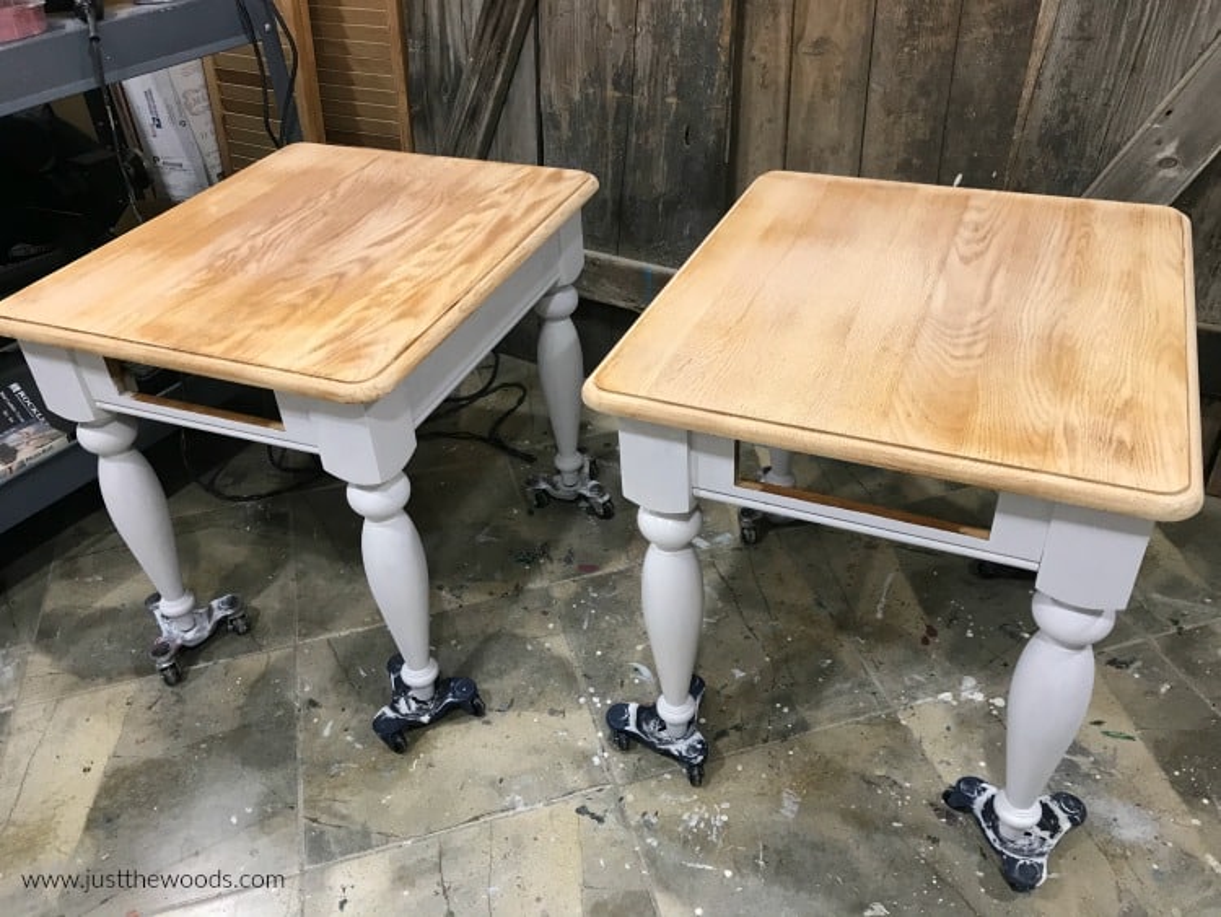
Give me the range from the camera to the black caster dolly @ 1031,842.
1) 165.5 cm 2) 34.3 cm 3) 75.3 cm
1) 165.5 cm
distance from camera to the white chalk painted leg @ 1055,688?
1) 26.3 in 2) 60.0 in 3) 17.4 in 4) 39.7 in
2) 60.0 in
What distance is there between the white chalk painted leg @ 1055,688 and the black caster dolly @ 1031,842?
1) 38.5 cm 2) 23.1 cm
2) 23.1 cm
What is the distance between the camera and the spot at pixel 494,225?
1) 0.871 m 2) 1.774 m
2) 1.774 m
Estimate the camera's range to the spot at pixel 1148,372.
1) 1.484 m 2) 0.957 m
1) 1.484 m
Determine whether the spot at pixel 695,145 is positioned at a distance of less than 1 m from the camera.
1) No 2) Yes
1) No
